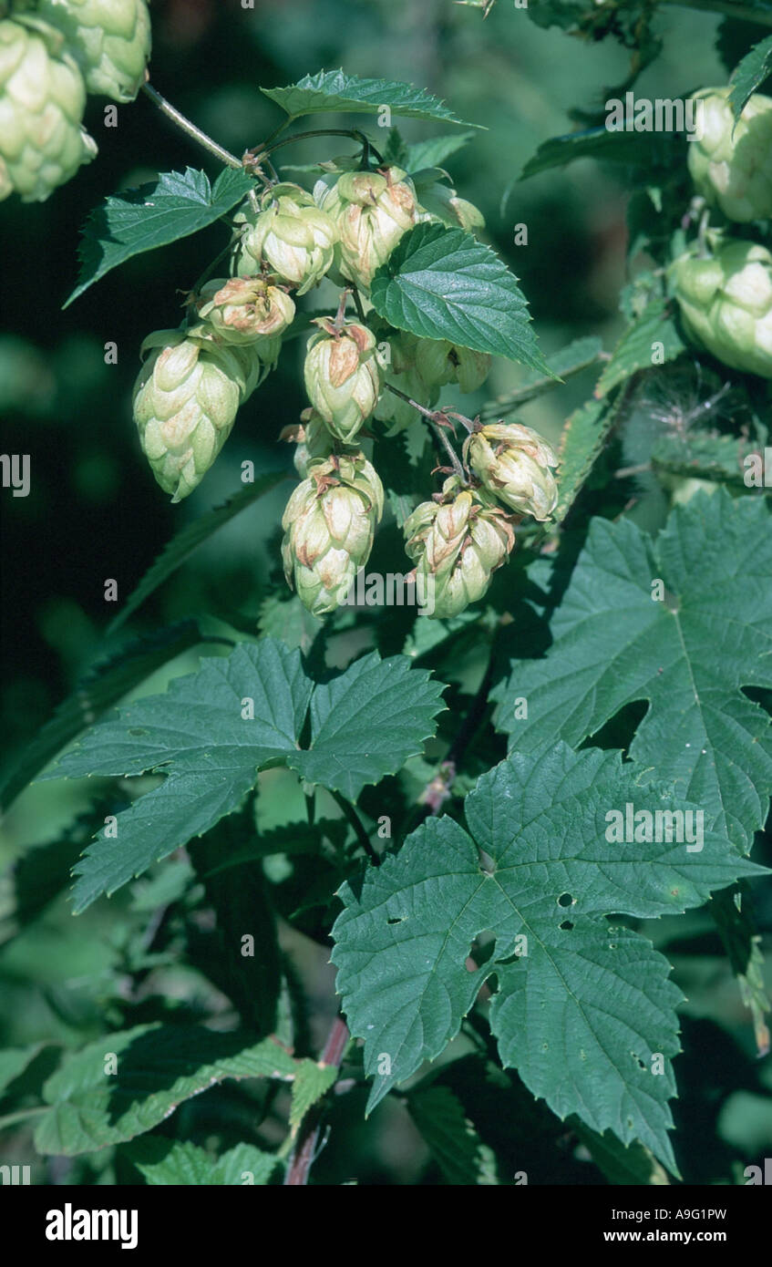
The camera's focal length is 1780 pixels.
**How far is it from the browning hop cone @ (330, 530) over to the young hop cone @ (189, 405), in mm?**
Approximately 40 mm.

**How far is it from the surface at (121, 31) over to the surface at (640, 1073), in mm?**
Approximately 237 mm.

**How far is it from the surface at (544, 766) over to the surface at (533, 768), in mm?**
Approximately 3 mm.

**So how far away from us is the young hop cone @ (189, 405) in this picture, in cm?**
Approximately 37.5 cm.

